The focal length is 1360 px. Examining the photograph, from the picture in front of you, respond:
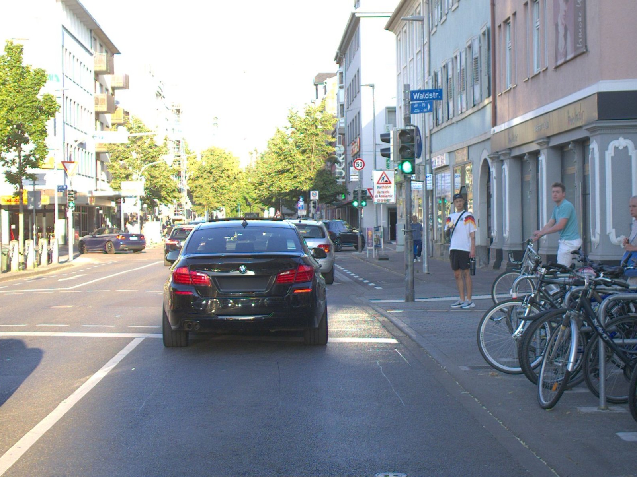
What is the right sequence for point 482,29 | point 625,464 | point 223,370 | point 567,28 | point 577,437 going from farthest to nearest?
1. point 482,29
2. point 567,28
3. point 223,370
4. point 577,437
5. point 625,464

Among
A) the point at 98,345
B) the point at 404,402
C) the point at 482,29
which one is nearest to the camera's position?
the point at 404,402

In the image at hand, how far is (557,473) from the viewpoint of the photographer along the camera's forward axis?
321 inches

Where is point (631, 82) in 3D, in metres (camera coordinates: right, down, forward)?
(5.93, -2.95, 25.95)

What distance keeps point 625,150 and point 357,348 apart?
12.3m

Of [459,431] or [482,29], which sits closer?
[459,431]

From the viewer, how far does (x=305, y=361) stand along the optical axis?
14.2 meters

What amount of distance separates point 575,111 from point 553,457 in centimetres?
2129

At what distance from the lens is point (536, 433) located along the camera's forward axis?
31.1 ft

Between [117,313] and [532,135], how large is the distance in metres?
15.7

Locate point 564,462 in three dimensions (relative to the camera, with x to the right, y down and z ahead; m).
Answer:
(1.52, 1.37, 8.46)

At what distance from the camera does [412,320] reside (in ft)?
63.5

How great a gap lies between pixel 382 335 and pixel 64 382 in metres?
5.56

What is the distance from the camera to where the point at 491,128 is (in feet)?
136

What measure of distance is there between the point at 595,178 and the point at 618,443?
67.3 ft

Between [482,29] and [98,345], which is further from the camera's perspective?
[482,29]

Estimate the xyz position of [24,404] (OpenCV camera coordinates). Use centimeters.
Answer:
(-241, 136, 1115)

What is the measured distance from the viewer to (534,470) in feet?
27.0

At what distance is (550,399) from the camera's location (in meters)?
10.5

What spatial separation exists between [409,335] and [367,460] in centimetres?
873

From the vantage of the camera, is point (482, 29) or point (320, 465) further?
point (482, 29)

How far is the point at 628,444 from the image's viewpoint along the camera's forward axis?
8.92m

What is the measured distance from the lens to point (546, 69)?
1302 inches
